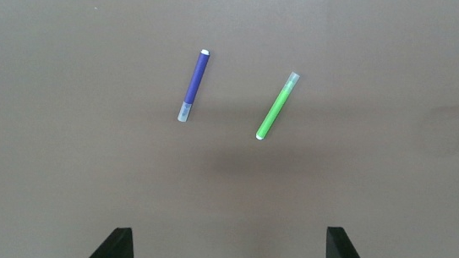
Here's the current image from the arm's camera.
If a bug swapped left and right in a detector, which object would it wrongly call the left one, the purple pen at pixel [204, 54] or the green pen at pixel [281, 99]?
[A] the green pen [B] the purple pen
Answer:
[A] the green pen
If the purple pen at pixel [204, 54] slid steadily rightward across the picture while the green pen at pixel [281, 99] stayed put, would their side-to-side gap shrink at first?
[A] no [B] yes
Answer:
[B] yes
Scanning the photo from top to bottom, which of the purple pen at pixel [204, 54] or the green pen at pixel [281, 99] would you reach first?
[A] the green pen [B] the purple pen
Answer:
[B] the purple pen
